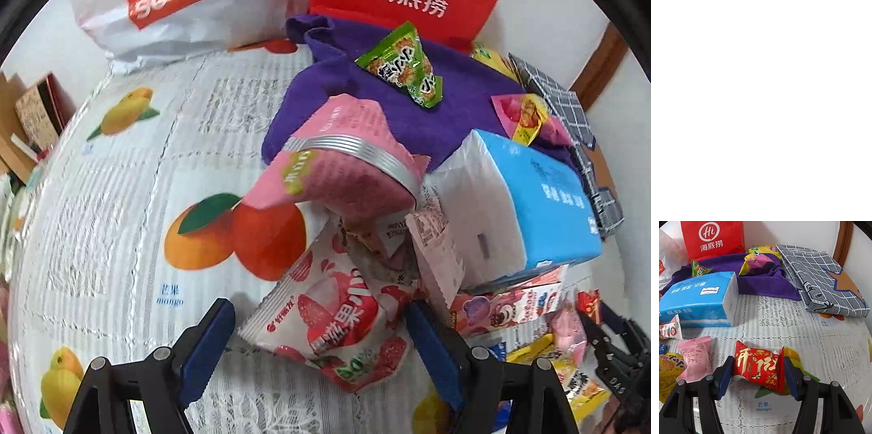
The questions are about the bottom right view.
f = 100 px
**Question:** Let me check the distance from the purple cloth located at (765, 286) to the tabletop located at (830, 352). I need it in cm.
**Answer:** 16.5

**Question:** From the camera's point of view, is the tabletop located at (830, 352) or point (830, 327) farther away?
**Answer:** point (830, 327)

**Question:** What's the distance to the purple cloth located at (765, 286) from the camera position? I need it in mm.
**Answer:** 183

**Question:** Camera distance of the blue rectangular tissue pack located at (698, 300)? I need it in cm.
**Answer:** 10.4

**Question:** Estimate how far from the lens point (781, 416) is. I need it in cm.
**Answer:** 8.3

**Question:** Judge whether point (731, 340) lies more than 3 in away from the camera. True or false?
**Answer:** True.

